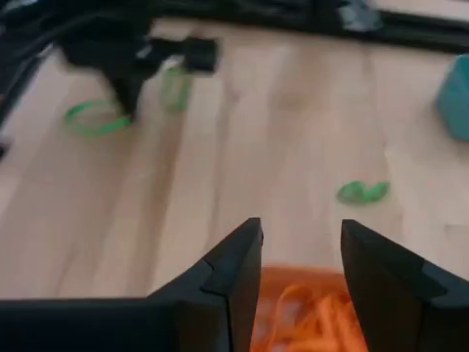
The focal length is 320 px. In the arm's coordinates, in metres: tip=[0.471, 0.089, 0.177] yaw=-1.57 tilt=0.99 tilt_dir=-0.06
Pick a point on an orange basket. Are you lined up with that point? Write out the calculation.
Orange basket: pixel (305, 319)
Spot straight below the gripper: (267, 327)
Error right in the picture ≈ 0.027 m
Error up in the picture ≈ 0.004 m
Picture right, in the arm's axes = (cos(yaw), sin(yaw)) = (cos(-1.57), sin(-1.57)) = (0.001, -1.000)
Picture up, in the arm's axes = (-sin(yaw), cos(yaw)) = (1.000, 0.001)
Move = error right * picture right + error up * picture up = 0.027 * (0.001, -1.000) + 0.004 * (1.000, 0.001) = (0.004, -0.027) m
New position = tip + move = (0.471, 0.089) + (0.004, -0.027) = (0.475, 0.062) m
Length of the move = sqrt(0.004^2 + (-0.027)^2) = 0.027 m
Lined up (within 0.02 m)? 0.027 >= 0.02, so no
